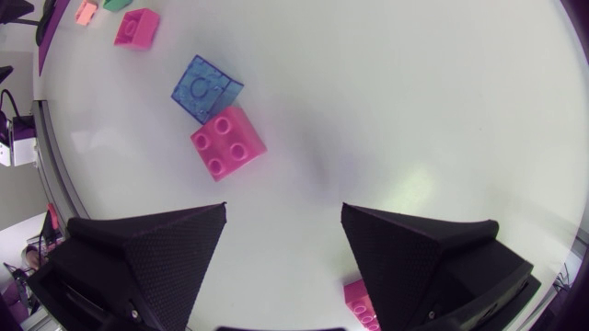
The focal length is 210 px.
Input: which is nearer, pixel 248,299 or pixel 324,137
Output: Pixel 324,137.
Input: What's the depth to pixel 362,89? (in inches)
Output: About 4.4 inches.
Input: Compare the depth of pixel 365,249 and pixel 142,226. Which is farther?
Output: Pixel 365,249.
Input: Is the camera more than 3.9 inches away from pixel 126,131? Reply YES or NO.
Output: YES.
